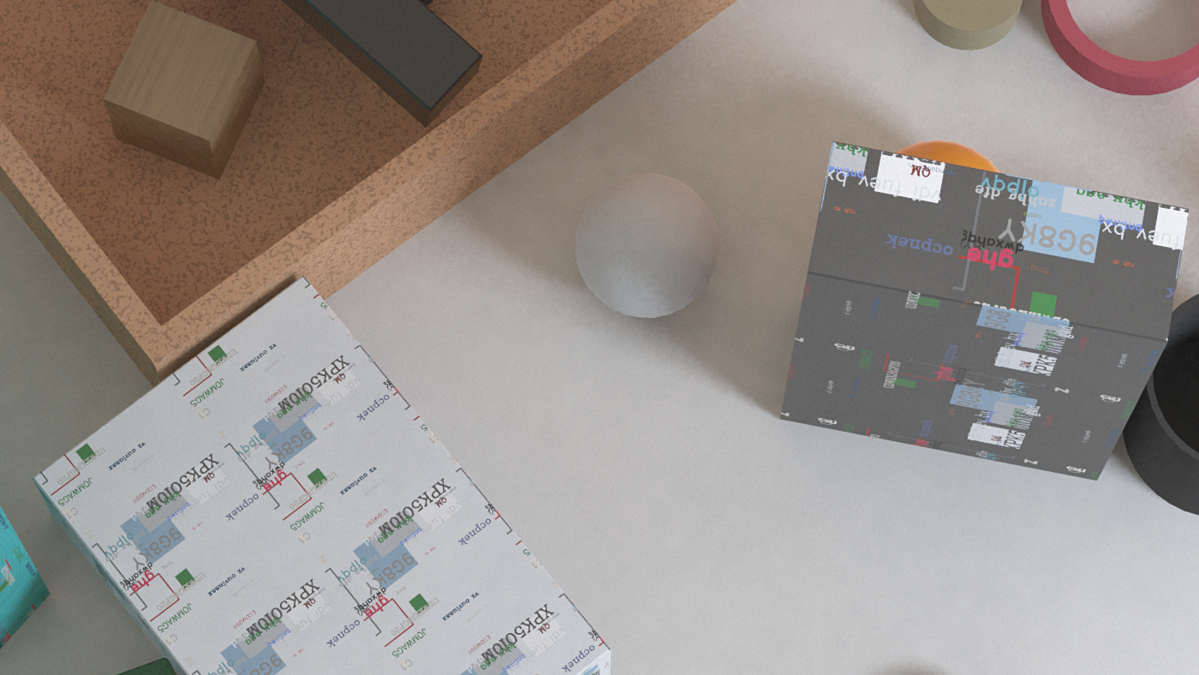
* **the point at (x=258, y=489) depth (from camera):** 167cm.
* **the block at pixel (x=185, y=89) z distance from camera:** 174cm.
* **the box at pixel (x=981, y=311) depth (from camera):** 155cm.
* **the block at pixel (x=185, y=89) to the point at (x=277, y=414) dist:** 17cm.
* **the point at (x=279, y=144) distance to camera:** 179cm.
